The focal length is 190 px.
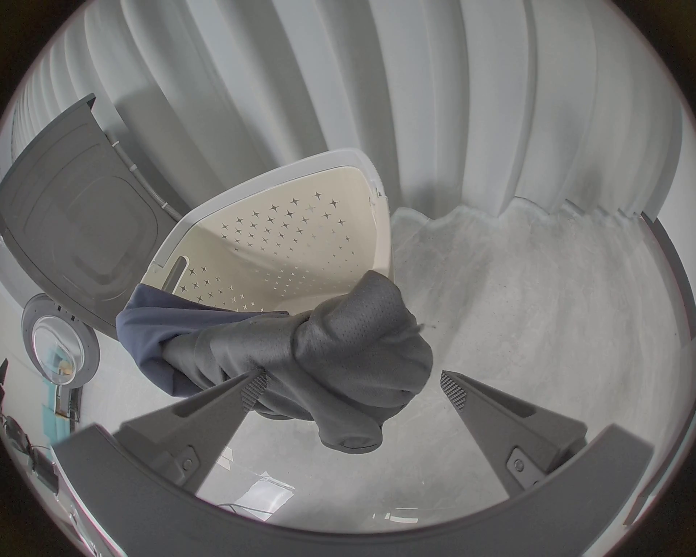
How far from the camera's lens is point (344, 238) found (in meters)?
0.346

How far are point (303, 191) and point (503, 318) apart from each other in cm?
49.5

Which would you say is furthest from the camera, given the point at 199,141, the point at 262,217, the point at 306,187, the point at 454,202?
the point at 454,202

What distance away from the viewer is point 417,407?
319 millimetres

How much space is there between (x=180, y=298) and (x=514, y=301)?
714 millimetres

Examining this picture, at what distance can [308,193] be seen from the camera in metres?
0.274

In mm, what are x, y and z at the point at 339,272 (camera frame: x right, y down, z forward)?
(-22, -15, 438)

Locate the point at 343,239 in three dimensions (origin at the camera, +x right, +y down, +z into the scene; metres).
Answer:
(-0.010, -0.073, 0.350)

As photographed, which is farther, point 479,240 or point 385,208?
point 479,240

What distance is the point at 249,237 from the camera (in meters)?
0.345

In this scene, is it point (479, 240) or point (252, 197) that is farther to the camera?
point (479, 240)

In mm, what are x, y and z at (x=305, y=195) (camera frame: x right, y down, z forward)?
(-67, -130, 277)

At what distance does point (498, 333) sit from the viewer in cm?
34.5

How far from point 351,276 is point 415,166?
354 mm

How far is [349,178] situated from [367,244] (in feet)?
0.428

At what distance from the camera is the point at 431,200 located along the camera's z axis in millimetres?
513

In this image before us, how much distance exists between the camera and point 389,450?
0.284 m

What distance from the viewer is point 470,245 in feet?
1.619

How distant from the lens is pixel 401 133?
1.335ft

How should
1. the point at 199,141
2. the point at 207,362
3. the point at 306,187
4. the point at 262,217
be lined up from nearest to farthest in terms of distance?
1. the point at 207,362
2. the point at 306,187
3. the point at 262,217
4. the point at 199,141

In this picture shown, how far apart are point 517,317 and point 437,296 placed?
20.7 centimetres

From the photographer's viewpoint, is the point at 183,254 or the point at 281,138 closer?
the point at 183,254

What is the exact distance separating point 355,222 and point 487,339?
1.231 ft
